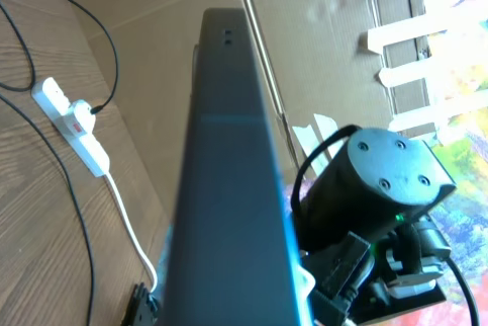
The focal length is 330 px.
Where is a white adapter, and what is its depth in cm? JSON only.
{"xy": [72, 117], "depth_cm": 56.8}
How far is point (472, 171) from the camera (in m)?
1.006
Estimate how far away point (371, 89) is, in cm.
92.7
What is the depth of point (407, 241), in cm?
23.7
